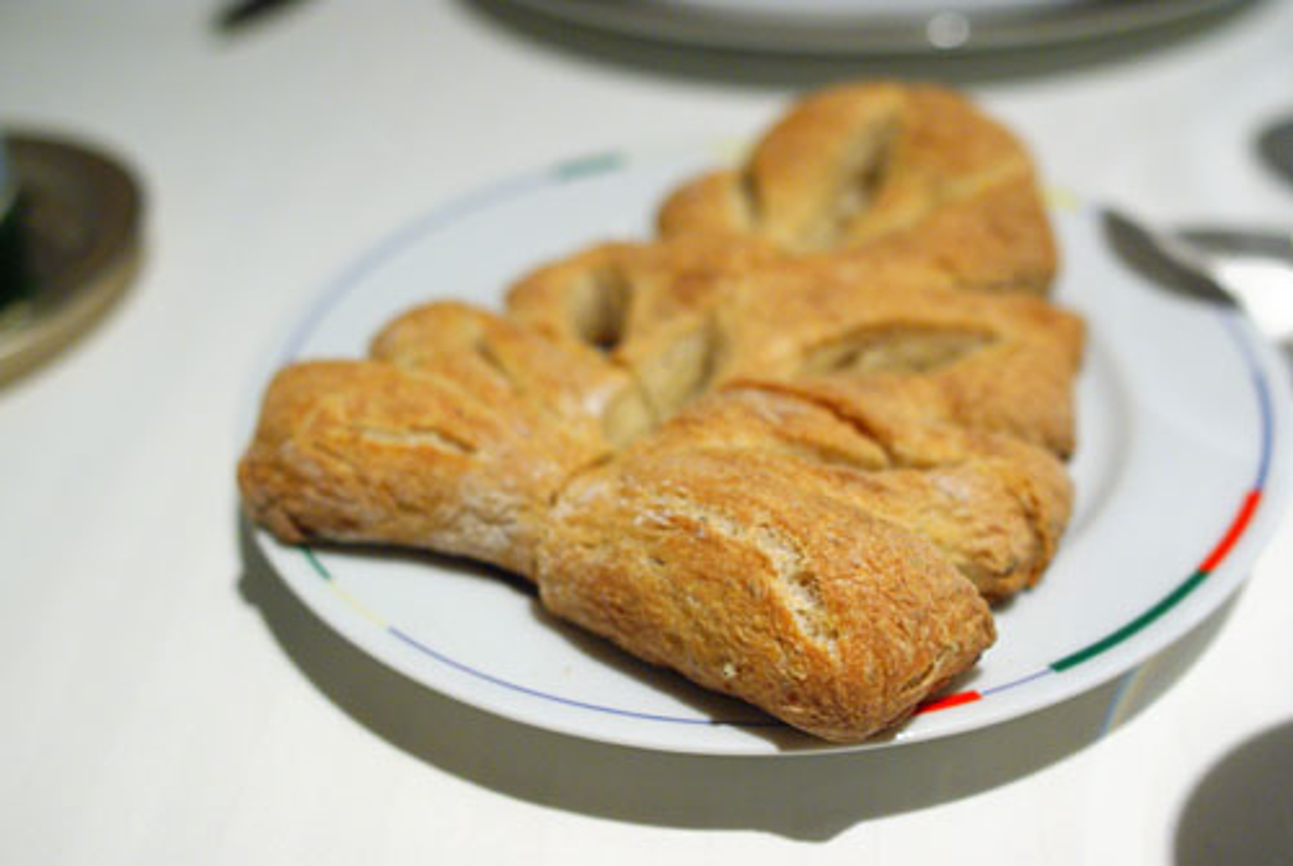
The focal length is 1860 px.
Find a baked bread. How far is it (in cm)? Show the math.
Pixel: (735, 420)
Edge pixels: (246, 505), (1077, 358)
Span in pixels = √((1077 - 246)² + (505 - 358)²) = 844 px
Physical span ≈ 20.0 cm
Distance from the camera = focal length · physical span / span in pixels = 1860 · 20.0 / 844 = 44.1 cm
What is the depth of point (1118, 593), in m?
0.422
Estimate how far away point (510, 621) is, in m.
0.429
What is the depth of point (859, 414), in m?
0.437
